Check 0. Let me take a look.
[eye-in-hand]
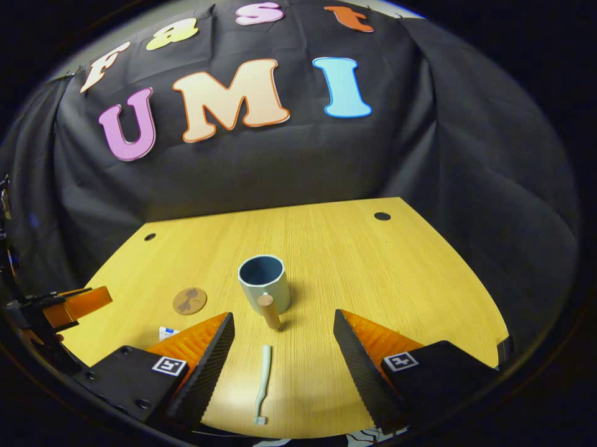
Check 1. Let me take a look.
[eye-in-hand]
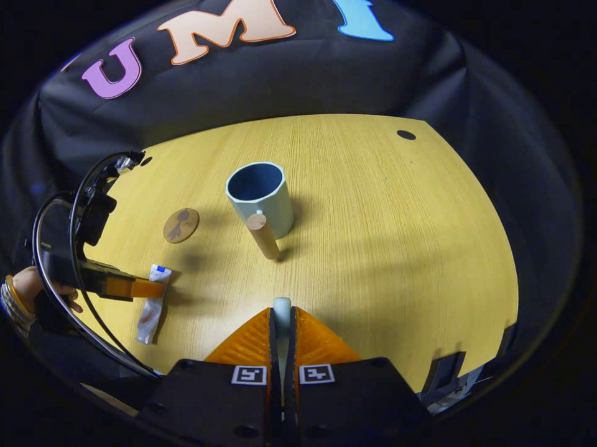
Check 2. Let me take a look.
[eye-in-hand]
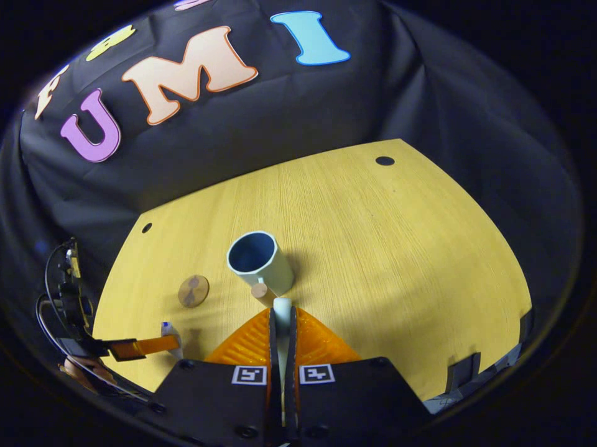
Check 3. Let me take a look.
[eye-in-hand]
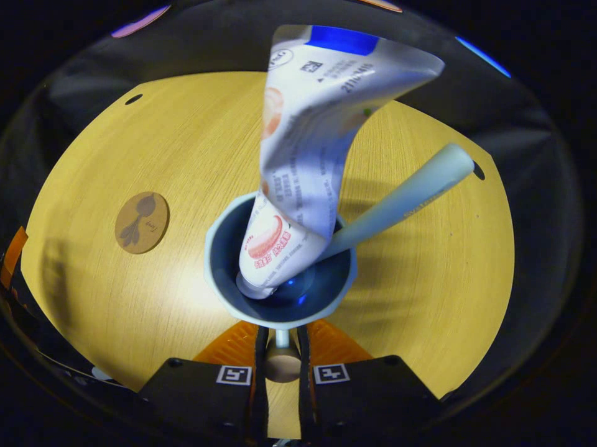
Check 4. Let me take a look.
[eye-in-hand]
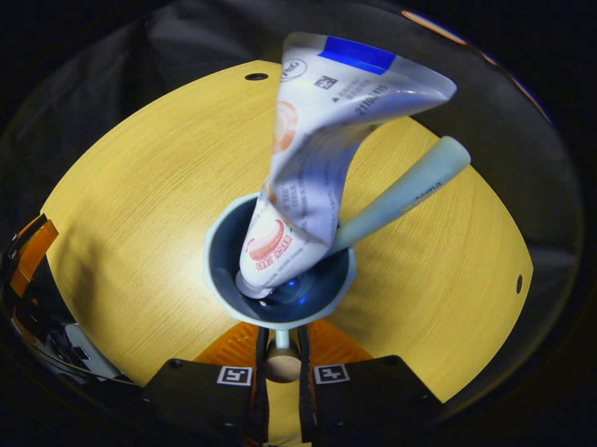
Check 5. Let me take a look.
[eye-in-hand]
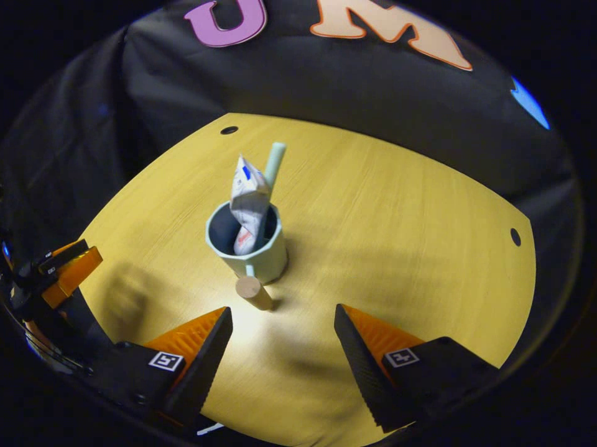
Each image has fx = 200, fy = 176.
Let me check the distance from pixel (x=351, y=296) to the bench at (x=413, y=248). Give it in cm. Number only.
12.5

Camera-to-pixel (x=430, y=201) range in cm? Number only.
31.3

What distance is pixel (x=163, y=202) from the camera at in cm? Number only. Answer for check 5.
35.6

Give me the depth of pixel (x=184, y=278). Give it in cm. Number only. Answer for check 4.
18.5

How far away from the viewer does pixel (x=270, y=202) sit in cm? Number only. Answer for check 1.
22.2

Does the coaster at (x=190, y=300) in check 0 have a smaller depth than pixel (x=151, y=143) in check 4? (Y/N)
N.

